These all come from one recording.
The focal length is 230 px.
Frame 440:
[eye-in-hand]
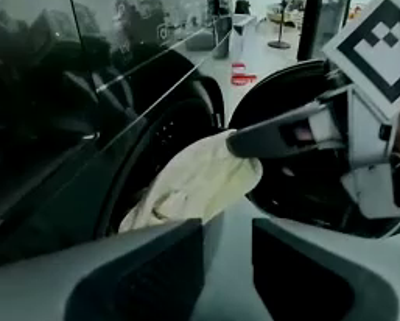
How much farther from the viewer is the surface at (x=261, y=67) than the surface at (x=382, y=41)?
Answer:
About 248.9 cm.
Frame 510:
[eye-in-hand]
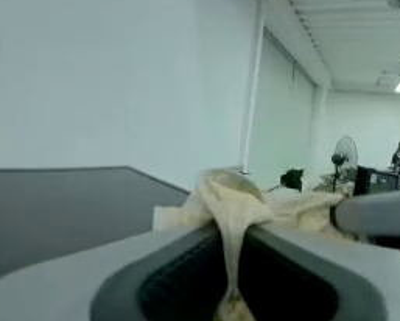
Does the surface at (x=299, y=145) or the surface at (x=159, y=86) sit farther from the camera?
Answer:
The surface at (x=299, y=145).
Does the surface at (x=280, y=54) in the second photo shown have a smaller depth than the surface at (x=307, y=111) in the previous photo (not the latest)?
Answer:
Nope.
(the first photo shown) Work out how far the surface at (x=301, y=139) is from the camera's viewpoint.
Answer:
About 16.9 cm.
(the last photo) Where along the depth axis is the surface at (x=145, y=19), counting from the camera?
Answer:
About 104.3 cm.
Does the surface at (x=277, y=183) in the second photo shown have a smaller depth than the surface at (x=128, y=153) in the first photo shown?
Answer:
Nope.
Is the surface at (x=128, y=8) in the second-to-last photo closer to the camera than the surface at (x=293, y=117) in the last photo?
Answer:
Yep.
